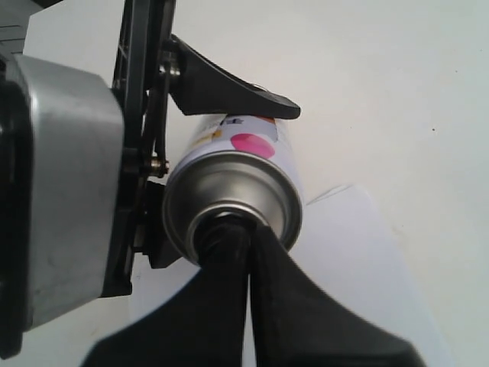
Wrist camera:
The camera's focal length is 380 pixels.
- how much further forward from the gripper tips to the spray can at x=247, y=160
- 0.031 metres.
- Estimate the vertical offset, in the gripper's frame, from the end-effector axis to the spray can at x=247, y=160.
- 0.027 metres up.
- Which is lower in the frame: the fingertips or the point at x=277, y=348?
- The point at x=277, y=348.
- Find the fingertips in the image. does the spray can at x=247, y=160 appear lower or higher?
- Higher.
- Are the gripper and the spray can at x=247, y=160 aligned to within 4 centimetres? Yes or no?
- Yes.
